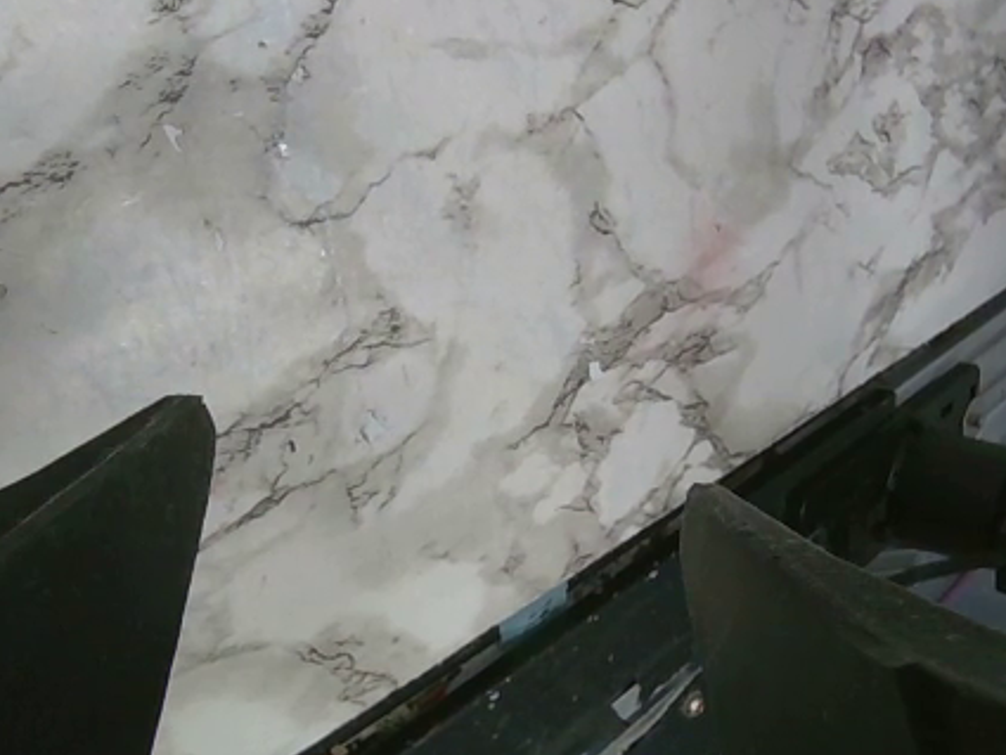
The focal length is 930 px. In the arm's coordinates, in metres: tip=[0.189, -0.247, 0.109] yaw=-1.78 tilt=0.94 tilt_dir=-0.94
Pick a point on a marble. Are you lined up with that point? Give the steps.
Marble: at (517, 155)
Spot straight below the gripper: (171, 403)
Error right in the picture ≈ 0.111 m
Error up in the picture ≈ 0.057 m
Picture right, in the arm's axes = (cos(yaw), sin(yaw)) = (cos(-1.78), sin(-1.78)) = (-0.208, -0.978)
Picture up, in the arm's axes = (-sin(yaw), cos(yaw)) = (0.978, -0.208)
Move = error right × picture right + error up × picture up = 0.111 × (-0.208, -0.978) + 0.057 × (0.978, -0.208) = (0.033, -0.120) m
New position = tip + move = (0.189, -0.247) + (0.033, -0.120) = (0.222, -0.367) m
Length of the move = √(0.033² + (-0.120)²) = 0.124 m
Lined up (within 0.02 m)? 0.124 ≥ 0.02, so no
